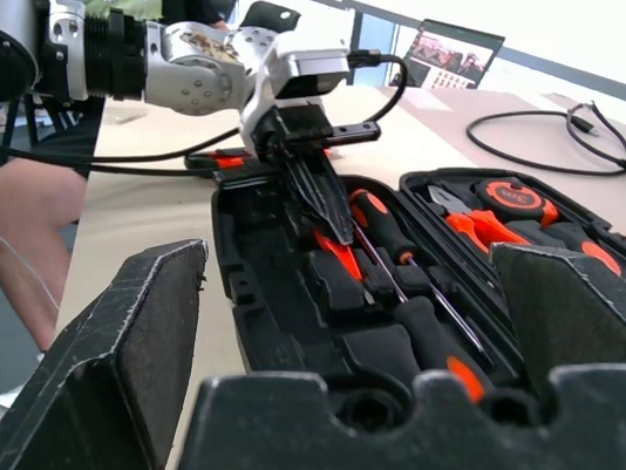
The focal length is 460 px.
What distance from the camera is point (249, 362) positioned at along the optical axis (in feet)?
0.69

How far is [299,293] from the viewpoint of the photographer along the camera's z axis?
0.895 ft

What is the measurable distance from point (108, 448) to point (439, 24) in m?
1.14

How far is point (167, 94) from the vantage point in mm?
339

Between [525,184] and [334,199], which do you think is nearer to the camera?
[334,199]

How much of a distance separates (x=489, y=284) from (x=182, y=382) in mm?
226

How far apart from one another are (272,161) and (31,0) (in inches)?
7.02

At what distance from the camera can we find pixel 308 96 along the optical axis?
1.030ft

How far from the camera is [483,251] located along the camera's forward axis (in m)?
0.29

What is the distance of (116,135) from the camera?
46.6 cm

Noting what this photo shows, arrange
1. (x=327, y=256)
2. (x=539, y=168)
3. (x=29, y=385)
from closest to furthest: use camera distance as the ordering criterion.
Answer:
(x=29, y=385) < (x=327, y=256) < (x=539, y=168)

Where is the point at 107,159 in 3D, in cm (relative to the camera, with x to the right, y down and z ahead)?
(-17.7, -6.5, 39.9)

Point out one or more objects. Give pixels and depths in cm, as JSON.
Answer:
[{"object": "utility knife", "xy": [216, 159], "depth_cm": 40.0}]

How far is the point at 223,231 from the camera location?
0.29m

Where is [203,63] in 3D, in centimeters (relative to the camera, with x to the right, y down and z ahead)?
(-7.8, -12.2, 33.1)

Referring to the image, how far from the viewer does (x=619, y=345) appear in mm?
62

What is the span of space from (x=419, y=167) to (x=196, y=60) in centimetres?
26.1

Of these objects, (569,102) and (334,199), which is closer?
(334,199)
